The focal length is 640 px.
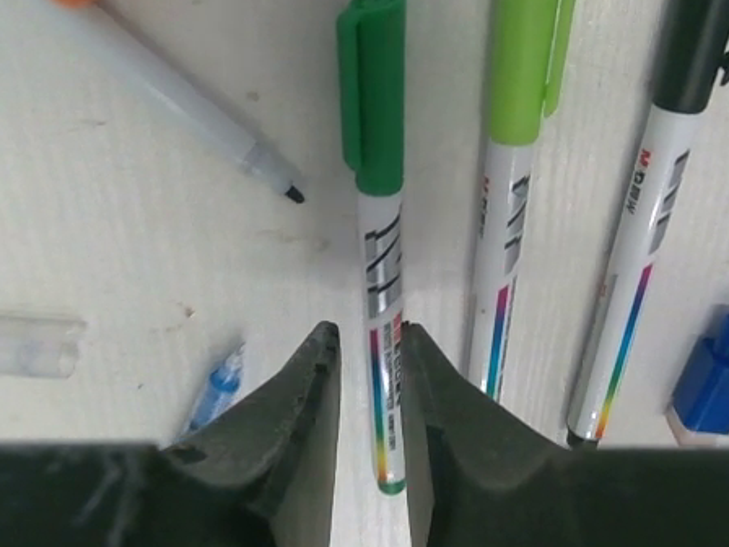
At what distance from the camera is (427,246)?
0.156 m

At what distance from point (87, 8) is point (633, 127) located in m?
0.117

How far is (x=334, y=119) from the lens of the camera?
140mm

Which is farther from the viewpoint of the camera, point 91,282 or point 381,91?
point 91,282

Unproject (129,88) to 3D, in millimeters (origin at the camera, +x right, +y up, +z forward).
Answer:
(-51, 40, 138)

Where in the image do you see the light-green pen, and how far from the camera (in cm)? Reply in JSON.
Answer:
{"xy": [526, 78], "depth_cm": 12.3}

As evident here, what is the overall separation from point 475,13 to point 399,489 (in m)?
0.134

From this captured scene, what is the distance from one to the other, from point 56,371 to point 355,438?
0.292 ft

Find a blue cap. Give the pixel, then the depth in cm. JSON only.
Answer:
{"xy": [711, 378], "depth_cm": 16.1}

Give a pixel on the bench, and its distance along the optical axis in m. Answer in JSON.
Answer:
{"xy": [98, 240], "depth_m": 0.160}

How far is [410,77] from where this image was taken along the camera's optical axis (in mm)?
134

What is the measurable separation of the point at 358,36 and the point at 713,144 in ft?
0.272

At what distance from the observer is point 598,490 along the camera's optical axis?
1.30 inches

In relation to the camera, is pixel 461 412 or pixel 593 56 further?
pixel 593 56

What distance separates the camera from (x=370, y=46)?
122 mm

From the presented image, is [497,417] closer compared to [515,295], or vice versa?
[497,417]

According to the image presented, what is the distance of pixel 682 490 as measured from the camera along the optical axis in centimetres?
3.3

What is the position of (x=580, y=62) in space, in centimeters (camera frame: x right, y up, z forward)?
(4.5, 4.4, 13.1)

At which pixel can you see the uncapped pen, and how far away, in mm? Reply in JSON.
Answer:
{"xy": [163, 91], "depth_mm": 132}

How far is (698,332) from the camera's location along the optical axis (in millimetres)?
166

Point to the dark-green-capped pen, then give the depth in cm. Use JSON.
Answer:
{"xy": [375, 158], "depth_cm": 13.4}

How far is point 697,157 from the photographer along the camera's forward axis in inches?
5.53
